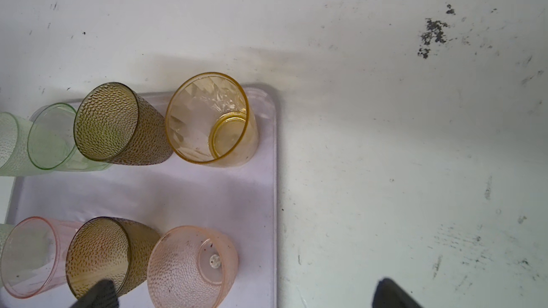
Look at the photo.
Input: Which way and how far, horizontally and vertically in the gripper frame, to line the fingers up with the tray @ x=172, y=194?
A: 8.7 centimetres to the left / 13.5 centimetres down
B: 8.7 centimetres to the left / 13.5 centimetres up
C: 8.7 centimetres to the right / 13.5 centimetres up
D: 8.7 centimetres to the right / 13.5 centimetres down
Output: A
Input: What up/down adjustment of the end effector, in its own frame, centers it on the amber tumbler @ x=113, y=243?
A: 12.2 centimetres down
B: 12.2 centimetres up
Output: A
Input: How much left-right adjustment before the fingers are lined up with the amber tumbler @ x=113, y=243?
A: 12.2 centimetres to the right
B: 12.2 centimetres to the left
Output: B
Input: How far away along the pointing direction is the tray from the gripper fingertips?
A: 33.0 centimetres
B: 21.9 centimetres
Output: B
